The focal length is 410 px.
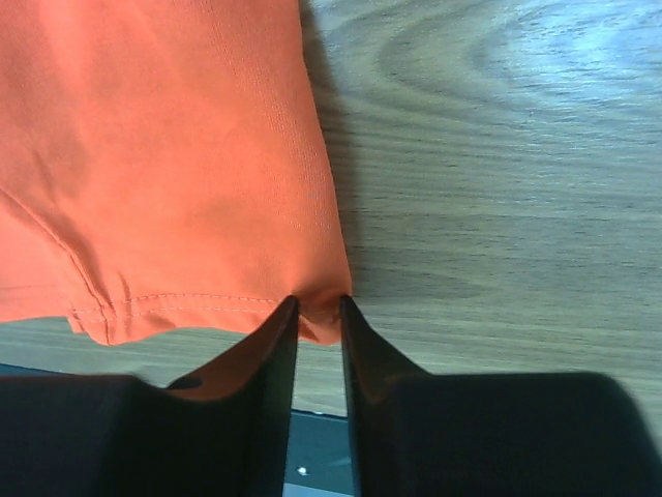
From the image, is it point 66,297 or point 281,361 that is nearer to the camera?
point 281,361

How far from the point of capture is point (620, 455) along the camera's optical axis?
2.9 cm

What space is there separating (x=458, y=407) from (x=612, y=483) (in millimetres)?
11

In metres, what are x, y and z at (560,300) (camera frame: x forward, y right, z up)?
(0.130, 0.073, -0.016)

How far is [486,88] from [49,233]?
145 mm

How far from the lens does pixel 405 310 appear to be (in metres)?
0.149

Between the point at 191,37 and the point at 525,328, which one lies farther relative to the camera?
the point at 525,328

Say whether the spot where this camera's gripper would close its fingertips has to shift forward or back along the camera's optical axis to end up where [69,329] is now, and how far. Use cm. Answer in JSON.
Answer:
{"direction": "forward", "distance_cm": 7.0}

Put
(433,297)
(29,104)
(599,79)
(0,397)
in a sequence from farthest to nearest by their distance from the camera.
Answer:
(433,297) > (29,104) > (599,79) > (0,397)

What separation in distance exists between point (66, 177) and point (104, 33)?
51 millimetres

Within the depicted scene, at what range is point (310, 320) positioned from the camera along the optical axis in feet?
0.482

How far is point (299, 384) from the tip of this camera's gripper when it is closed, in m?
0.077

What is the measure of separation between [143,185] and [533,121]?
107 millimetres

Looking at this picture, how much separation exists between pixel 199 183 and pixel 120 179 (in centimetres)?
2.5

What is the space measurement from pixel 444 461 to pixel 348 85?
8.7cm

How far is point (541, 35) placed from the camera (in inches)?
3.21

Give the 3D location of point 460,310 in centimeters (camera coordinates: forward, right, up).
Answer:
(14.3, 4.5, -2.1)

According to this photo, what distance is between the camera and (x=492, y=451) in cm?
3.0

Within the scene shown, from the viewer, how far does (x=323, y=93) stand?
9.9cm

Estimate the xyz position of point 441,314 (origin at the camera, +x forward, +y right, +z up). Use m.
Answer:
(0.147, 0.039, -0.023)

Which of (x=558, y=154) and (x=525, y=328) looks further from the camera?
(x=525, y=328)

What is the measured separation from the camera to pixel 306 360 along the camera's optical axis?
190 mm

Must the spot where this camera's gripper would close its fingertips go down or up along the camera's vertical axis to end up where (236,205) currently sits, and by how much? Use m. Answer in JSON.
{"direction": "up", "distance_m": 0.033}

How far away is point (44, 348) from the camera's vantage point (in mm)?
244

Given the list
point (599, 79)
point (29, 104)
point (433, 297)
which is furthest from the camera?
point (433, 297)

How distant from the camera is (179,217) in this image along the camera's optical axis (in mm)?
126

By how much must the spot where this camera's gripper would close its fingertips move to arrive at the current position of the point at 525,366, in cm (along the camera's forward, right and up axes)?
(0.9, 8.1, -2.6)
